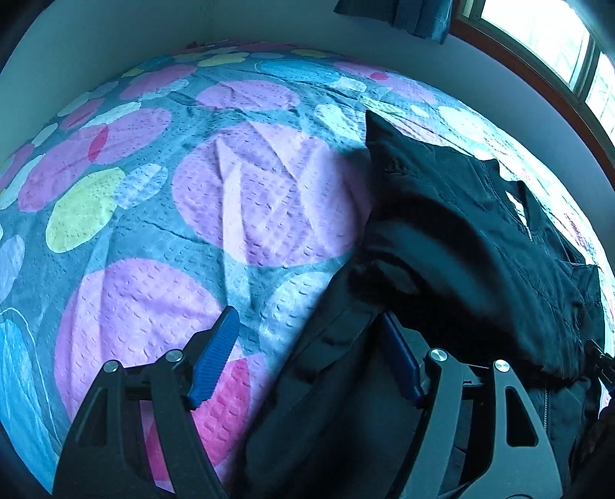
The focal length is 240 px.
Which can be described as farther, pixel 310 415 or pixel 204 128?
pixel 204 128

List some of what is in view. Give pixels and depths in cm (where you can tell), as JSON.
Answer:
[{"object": "spotted bedspread", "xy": [154, 299], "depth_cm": 10.5}, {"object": "wood-framed window", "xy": [557, 46]}, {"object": "blue curtain", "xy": [404, 15]}, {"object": "small black jacket", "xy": [481, 238], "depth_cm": 11.4}]

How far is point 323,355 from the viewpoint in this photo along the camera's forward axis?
0.099 meters

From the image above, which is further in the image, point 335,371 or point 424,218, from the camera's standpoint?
point 424,218

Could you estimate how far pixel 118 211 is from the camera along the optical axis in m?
0.132

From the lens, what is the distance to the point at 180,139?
0.185m

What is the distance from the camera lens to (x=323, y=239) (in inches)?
5.91

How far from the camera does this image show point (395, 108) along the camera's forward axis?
0.304 meters

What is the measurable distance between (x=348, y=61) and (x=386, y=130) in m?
0.426

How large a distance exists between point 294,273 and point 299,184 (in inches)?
2.85

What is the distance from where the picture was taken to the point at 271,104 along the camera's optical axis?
0.793 feet

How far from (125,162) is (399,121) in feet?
1.115

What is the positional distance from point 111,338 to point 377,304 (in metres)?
0.142

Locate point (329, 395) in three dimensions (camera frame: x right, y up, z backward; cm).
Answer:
(0.9, -6.3, -8.9)

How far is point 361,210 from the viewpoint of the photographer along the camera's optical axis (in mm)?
173

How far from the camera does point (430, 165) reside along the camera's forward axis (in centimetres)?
17.1

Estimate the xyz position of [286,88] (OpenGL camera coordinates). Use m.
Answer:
(-0.029, 0.229, -0.279)

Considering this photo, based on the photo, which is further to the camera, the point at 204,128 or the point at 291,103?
the point at 291,103
